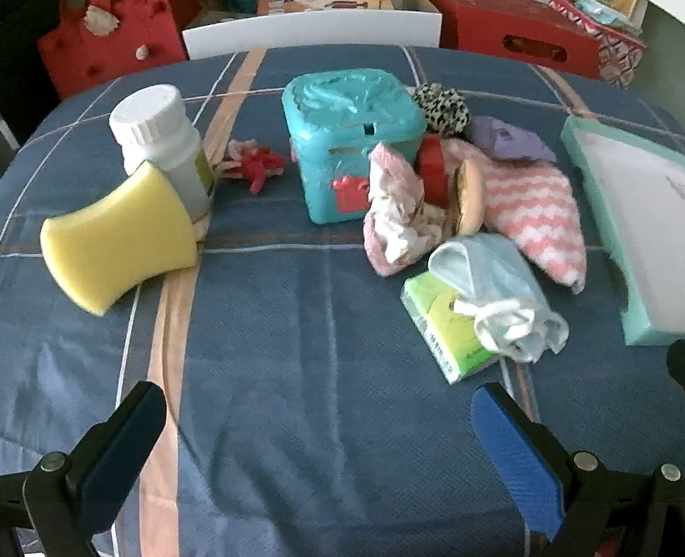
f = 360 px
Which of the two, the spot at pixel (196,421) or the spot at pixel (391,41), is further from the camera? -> The spot at pixel (391,41) is further away.
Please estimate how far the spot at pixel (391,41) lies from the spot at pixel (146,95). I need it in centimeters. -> That's roughly 42.3 cm.
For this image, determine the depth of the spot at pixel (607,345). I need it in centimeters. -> The spot at pixel (607,345) sits about 19.9 cm away.
